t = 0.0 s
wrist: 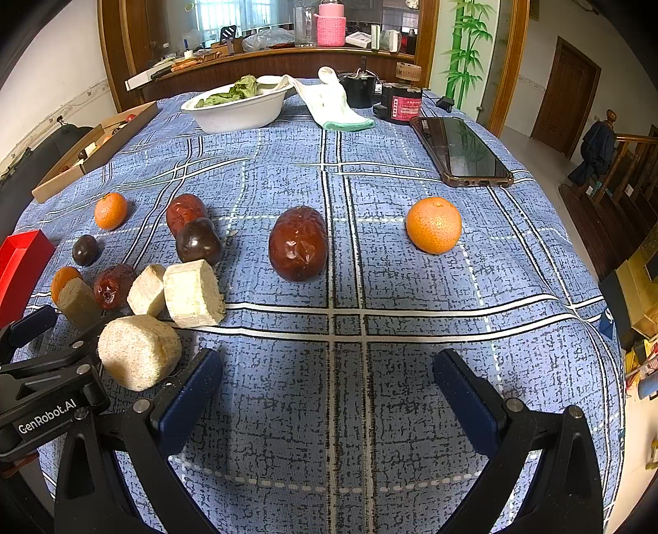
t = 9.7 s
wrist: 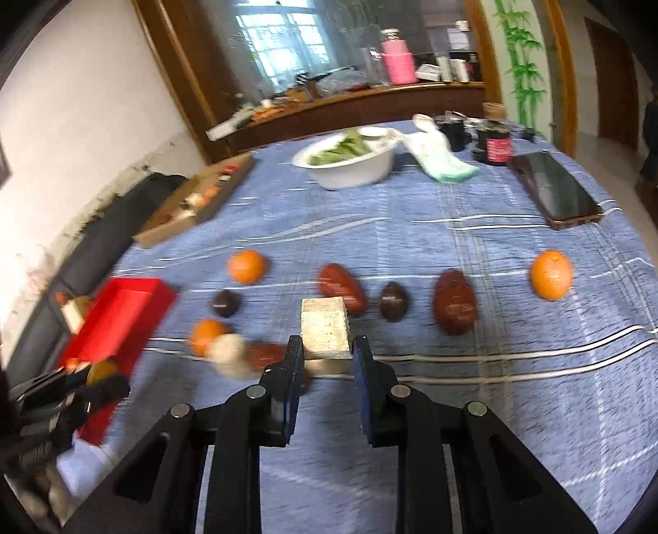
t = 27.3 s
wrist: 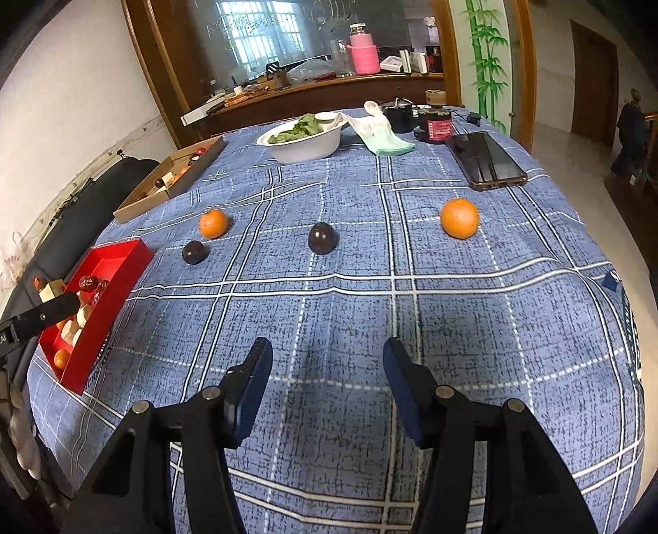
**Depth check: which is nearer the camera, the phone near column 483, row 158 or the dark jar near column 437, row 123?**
The phone

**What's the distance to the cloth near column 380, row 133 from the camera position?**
0.334 meters

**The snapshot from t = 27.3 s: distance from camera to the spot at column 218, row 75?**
0.957 meters

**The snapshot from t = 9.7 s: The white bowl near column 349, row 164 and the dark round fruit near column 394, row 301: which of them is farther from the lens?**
The white bowl

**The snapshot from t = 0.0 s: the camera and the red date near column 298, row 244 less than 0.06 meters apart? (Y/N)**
N

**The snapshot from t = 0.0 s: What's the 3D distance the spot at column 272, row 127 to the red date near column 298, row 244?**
0.233 meters

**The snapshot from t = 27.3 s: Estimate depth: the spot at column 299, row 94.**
0.691 meters

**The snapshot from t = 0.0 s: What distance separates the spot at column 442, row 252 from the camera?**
0.142 meters

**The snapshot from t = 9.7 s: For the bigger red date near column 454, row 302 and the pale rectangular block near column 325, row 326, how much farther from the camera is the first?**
0.024 meters

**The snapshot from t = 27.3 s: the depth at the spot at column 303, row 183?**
0.308 meters

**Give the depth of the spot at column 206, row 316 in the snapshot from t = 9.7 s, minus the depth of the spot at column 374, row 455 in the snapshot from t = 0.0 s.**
0.151 meters

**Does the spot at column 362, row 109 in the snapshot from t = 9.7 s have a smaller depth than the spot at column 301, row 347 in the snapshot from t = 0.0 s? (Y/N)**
N

